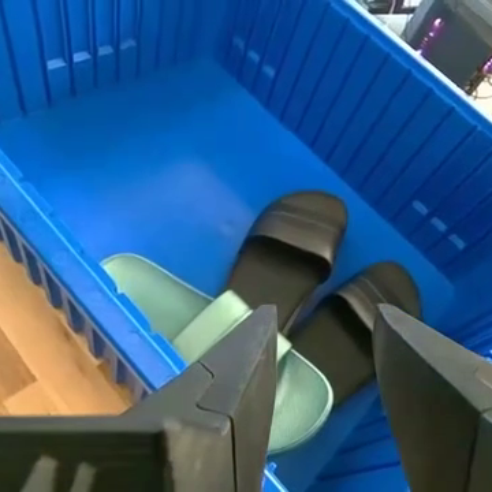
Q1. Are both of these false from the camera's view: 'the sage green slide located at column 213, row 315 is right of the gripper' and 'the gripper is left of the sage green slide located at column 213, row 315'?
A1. Yes

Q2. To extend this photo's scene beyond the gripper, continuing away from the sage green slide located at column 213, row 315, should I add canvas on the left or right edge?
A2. Right

